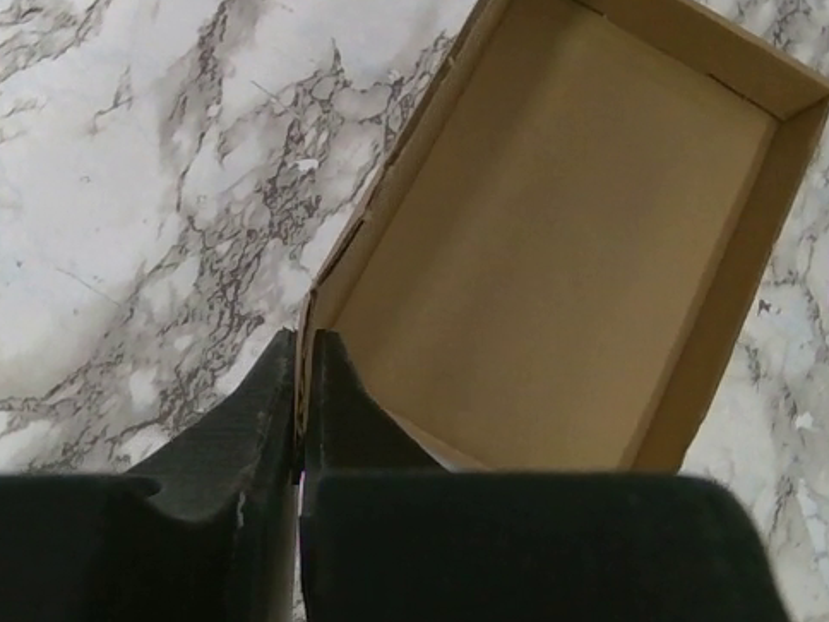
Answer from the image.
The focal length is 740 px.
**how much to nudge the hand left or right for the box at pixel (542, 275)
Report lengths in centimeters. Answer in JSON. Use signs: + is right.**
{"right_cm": 8.6}

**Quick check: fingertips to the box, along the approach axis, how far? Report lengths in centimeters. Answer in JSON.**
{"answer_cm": 10.1}

